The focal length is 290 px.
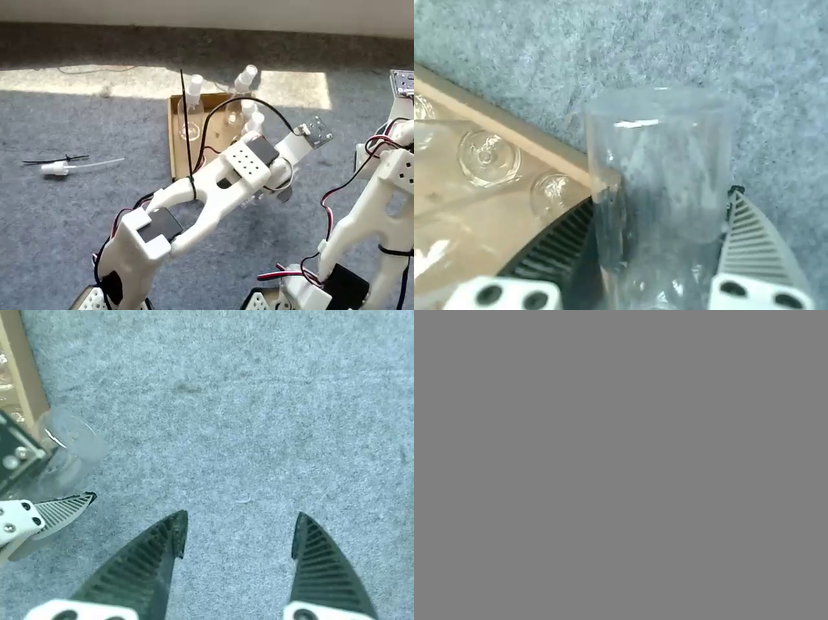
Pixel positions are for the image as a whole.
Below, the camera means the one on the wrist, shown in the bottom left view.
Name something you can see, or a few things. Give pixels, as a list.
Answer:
- held bottle [68,448]

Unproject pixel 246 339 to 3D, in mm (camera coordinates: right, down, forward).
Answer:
(28, -108, 252)

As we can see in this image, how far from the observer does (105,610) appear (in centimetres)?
7.1

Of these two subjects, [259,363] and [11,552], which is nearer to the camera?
[11,552]

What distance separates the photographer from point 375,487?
0.922 ft

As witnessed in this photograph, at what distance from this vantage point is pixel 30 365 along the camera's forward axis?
226mm

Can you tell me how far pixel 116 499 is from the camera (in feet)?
0.845

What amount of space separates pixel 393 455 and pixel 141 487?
0.237 meters

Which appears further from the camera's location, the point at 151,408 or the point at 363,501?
the point at 363,501

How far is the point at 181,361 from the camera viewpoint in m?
0.248

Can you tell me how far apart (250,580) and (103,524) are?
146 mm

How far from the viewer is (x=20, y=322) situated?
22.7 cm

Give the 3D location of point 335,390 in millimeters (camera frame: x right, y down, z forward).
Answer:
(109, -68, 265)

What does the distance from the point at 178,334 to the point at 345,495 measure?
211mm

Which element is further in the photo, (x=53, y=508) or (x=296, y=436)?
(x=296, y=436)

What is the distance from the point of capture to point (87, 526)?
0.258m

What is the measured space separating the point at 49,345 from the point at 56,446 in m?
0.102

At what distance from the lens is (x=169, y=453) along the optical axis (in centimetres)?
25.7
